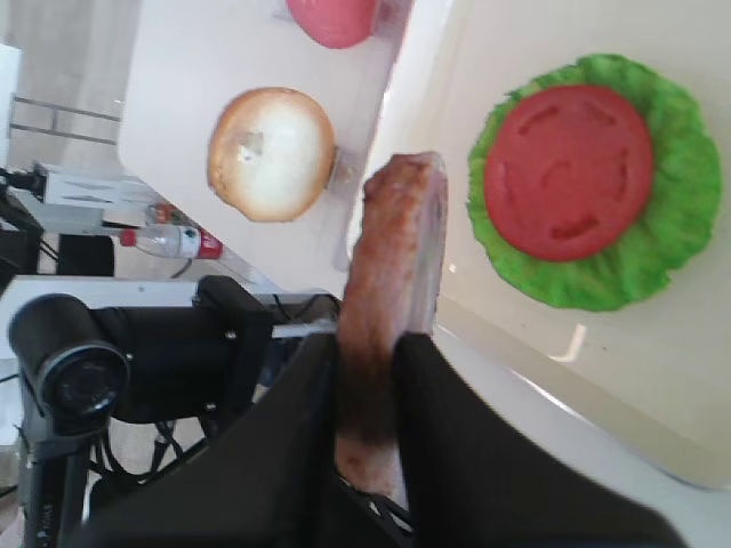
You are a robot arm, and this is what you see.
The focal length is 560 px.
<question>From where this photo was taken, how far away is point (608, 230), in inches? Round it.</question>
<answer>10 inches.</answer>
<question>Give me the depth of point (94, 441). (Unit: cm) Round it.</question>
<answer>45 centimeters.</answer>
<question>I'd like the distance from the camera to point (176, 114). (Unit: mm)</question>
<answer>614 millimeters.</answer>
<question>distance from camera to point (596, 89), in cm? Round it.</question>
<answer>26 centimeters.</answer>
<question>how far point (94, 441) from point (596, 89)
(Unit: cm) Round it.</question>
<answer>44 centimeters.</answer>
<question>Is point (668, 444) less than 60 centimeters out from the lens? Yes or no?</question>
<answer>Yes.</answer>
